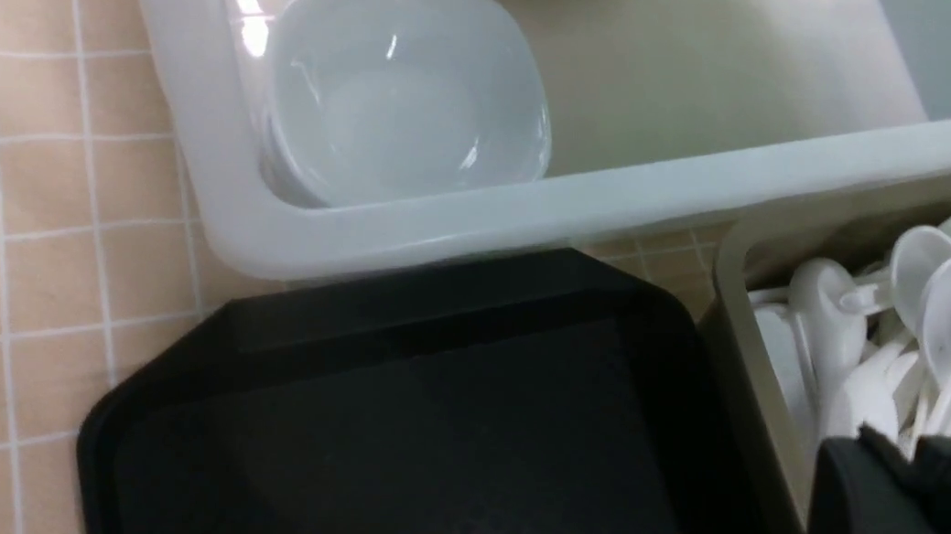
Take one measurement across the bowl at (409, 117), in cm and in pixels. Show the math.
True size ≈ 13.0 cm
Edges: (267, 103), (539, 77)
Size in the image = √((539 − 267)² + (103 − 77)²) = 273 px
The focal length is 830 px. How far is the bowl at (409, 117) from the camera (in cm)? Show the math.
Depth = focal length × true size / size in the image = 830 × 13.0 / 273 = 39.5 cm
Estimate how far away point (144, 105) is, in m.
0.417
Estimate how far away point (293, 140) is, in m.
0.349
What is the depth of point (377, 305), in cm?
38.9
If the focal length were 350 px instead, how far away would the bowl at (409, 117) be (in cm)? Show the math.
Depth = focal length × true size / size in the image = 350 × 13.0 / 273 = 16.7 cm
